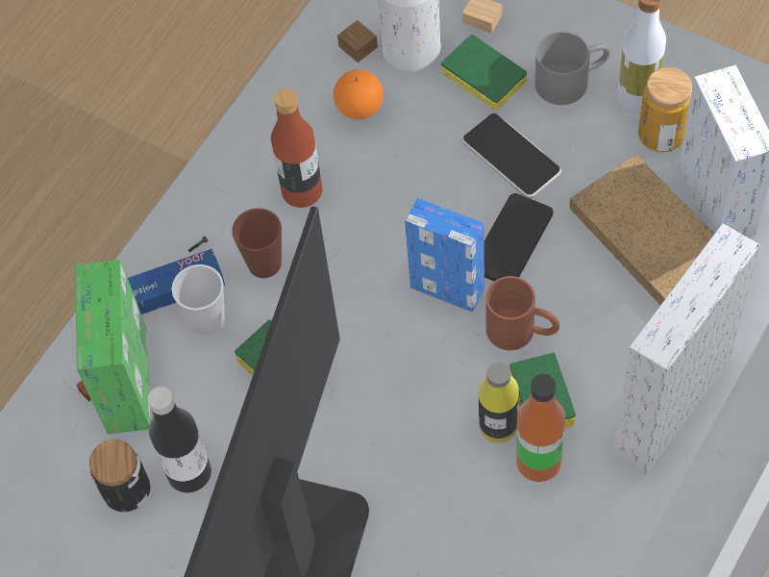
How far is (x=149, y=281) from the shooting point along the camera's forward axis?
2.412 m

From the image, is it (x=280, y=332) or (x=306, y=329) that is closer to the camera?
(x=280, y=332)

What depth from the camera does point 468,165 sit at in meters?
2.517

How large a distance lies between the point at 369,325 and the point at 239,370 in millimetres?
189

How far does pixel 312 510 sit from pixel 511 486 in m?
0.262

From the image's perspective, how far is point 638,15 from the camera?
7.823 ft

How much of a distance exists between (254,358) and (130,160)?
46.21 inches

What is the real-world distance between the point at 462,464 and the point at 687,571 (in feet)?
1.056

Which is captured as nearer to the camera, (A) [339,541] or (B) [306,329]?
(B) [306,329]

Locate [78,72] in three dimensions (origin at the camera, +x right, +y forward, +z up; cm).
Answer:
(-62.4, 353.1, 44.0)

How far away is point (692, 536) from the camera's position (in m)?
2.226

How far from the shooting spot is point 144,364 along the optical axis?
2351 millimetres

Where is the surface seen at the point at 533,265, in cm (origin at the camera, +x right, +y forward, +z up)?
(21.0, 243.1, 3.2)

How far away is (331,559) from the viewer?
222.7cm

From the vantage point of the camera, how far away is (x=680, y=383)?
2113 millimetres

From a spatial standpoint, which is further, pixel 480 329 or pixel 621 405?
pixel 480 329

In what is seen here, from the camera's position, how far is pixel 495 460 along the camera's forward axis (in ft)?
7.520

